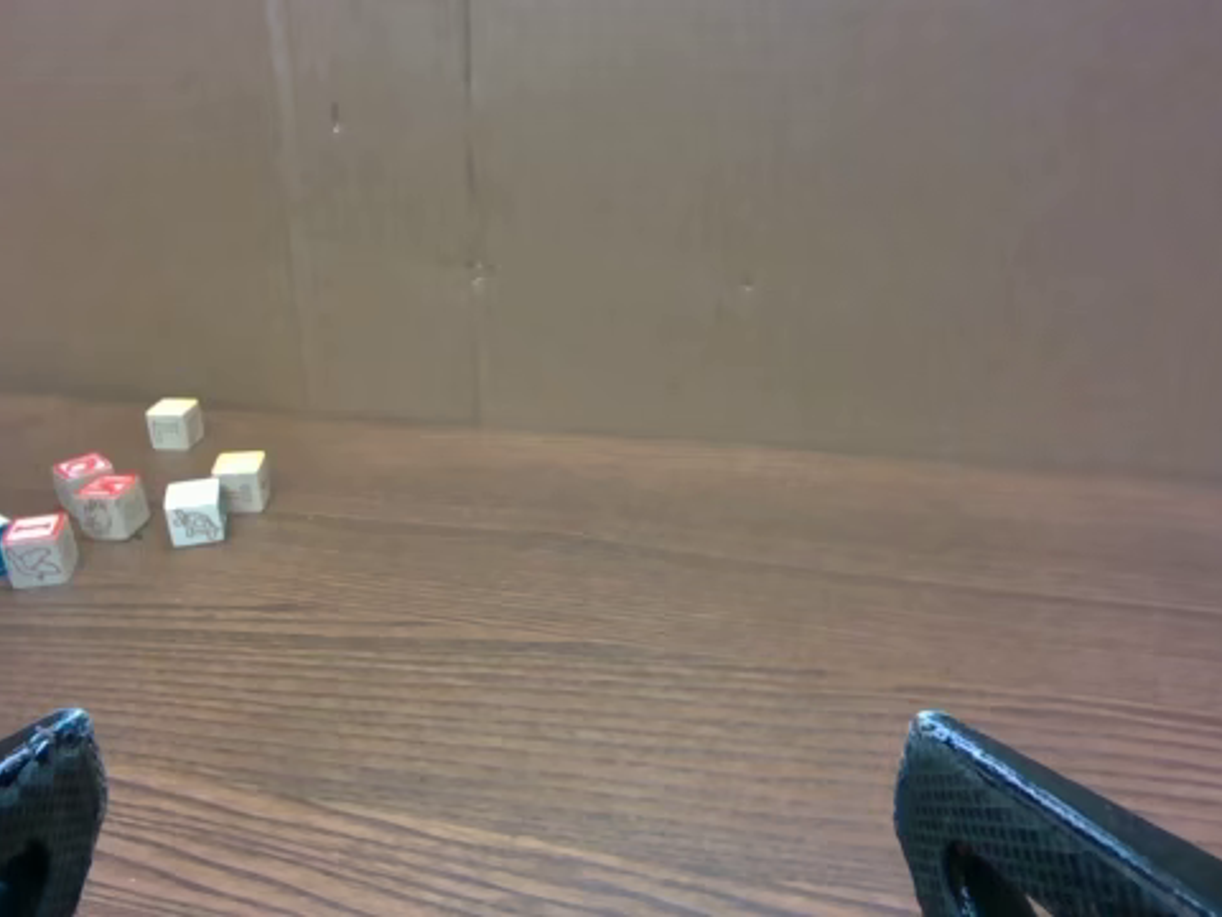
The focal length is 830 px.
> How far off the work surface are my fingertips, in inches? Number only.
7.3
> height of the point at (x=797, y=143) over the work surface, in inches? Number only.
8.3
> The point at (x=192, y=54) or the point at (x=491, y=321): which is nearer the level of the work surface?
point at (x=491, y=321)
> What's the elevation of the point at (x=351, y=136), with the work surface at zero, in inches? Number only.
8.5
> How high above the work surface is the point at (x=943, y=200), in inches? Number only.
7.0
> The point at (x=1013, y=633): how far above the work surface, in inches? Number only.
0.0
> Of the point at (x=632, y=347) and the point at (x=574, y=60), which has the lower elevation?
point at (x=632, y=347)
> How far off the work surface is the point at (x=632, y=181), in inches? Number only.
7.3
